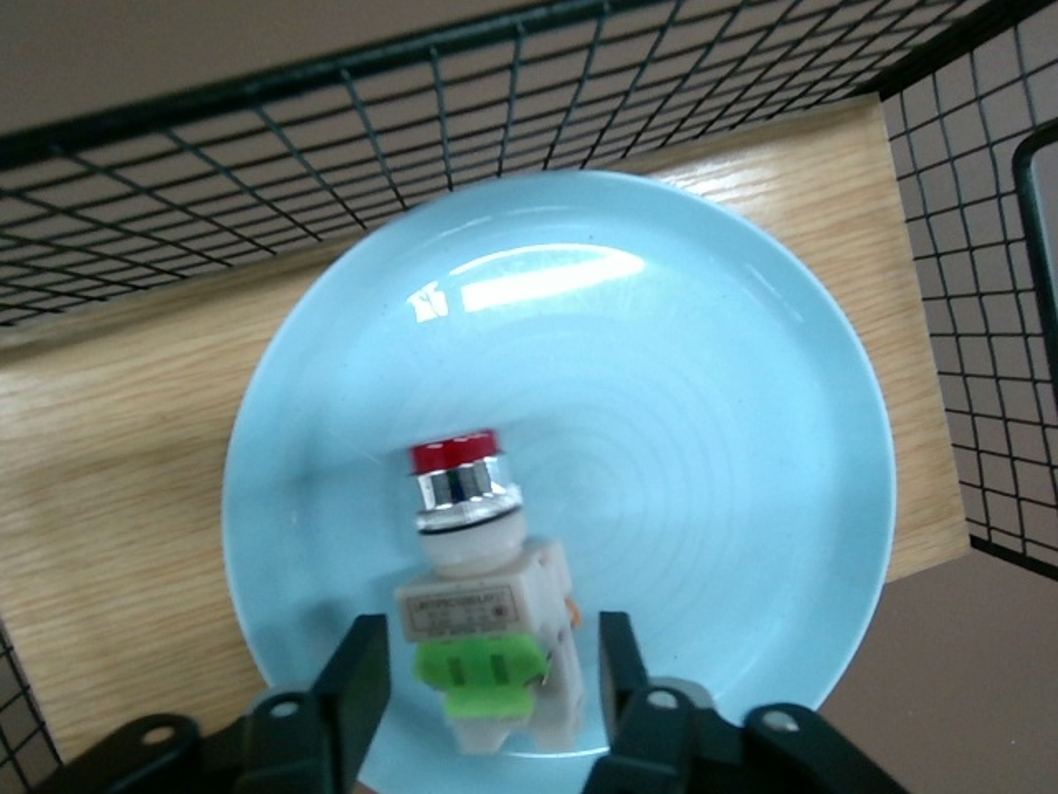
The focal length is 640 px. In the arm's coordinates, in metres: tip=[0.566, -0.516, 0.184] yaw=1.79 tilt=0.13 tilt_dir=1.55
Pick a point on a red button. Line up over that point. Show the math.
Red button: at (447, 454)
Spot straight below the gripper: (494, 646)
Offset right in the picture ≈ -0.011 m
Offset up in the picture ≈ 0.048 m
Picture right, in the arm's axes = (cos(yaw), sin(yaw)) = (cos(1.79), sin(1.79)) = (-0.217, 0.976)
Picture up, in the arm's axes = (-sin(yaw), cos(yaw)) = (-0.976, -0.217)
Move = offset right × picture right + offset up × picture up = -0.011 × (-0.217, 0.976) + 0.048 × (-0.976, -0.217) = (-0.044, -0.021) m
Target = tip + move = (0.566, -0.516) + (-0.044, -0.021) = (0.522, -0.537) m
Length of the move = √((-0.044)² + (-0.021)²) = 0.049 m
Lined up before moving (within 0.02 m)? 0.049 ≥ 0.02, so no
